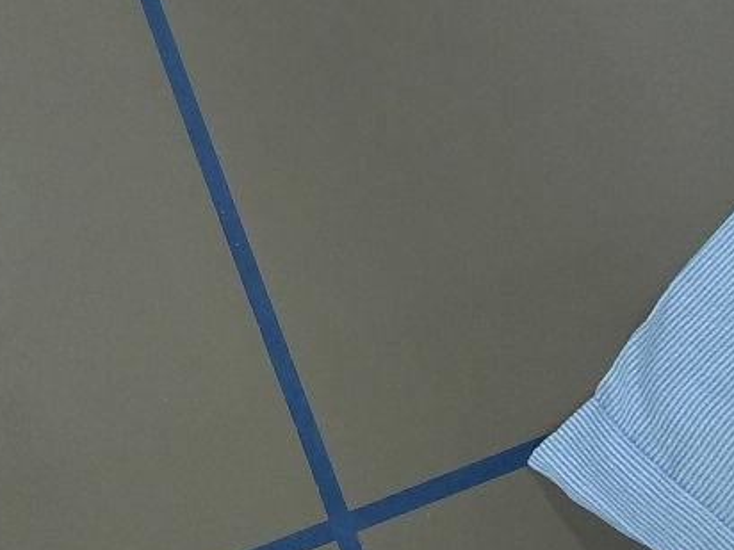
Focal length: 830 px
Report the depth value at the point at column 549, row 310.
That's 15.1in.

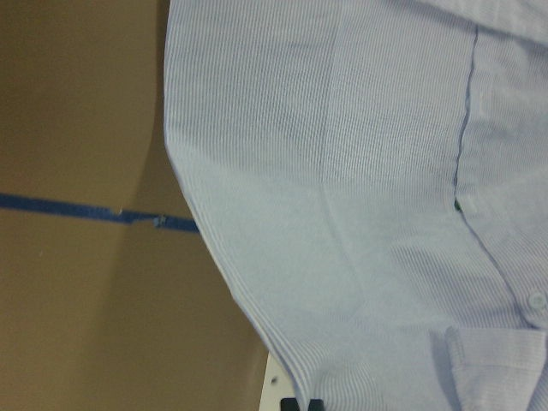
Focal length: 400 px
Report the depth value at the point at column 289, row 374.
That's 7.2in.

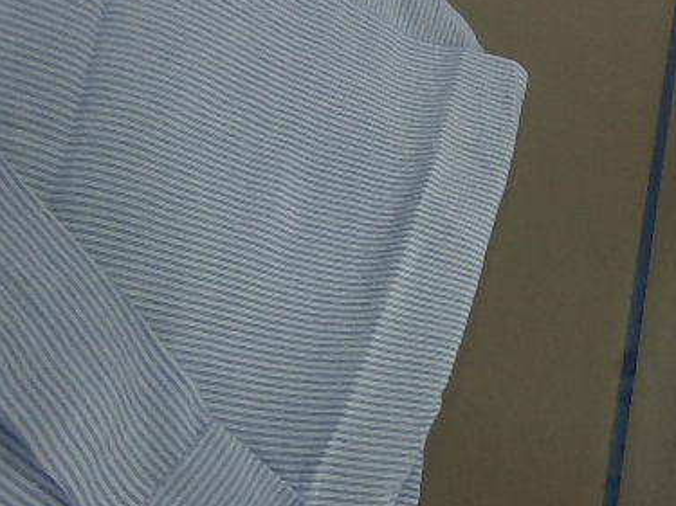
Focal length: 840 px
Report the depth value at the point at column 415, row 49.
That's 13.2in.

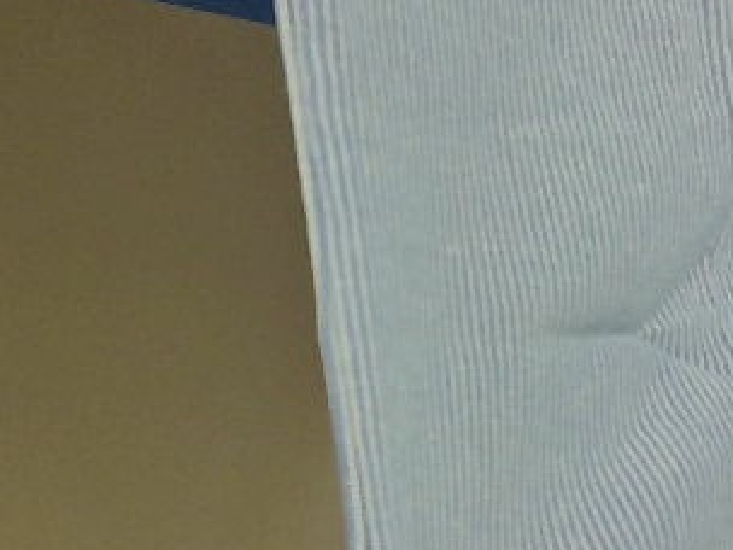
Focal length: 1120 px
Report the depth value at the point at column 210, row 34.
That's 11.3in.

